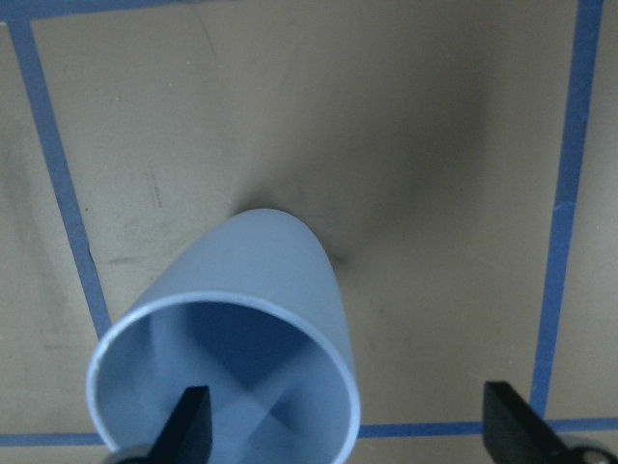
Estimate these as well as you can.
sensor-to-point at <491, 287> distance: 225 millimetres
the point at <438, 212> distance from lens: 211 millimetres
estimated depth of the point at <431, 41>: 183 millimetres
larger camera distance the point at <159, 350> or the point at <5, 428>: The point at <5, 428>
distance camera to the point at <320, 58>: 188 millimetres
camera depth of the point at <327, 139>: 200 millimetres
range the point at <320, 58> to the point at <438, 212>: 88 millimetres
